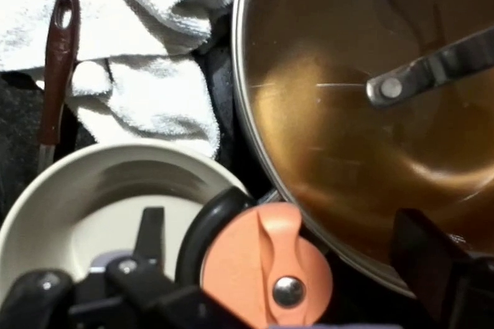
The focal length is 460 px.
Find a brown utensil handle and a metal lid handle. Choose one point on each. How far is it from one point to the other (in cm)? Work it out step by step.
Brown utensil handle: pixel (61, 62), depth ≈ 27.5 cm
Metal lid handle: pixel (484, 50), depth ≈ 16.7 cm
Gap across the image ≈ 18.7 cm
Depth gap = 27.5 - 16.7 = 10.8 cm
Distance = √(gap across the image² + depth gap²) = √(18.7² + 10.8²) = 21.6 cm
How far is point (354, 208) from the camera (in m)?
0.288
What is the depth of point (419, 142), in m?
0.294
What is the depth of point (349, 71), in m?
0.292
